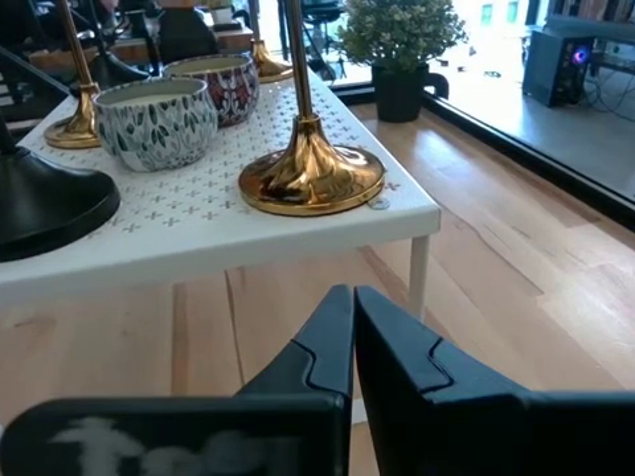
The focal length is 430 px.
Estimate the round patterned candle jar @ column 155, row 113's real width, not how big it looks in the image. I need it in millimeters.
56 mm
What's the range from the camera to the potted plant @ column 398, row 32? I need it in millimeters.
556 mm
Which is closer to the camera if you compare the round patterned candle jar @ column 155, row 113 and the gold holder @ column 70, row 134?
the round patterned candle jar
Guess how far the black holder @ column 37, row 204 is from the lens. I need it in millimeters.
163 mm
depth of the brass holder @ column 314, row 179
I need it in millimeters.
175 mm
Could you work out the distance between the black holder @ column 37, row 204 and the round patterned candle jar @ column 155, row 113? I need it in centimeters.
6.3 cm
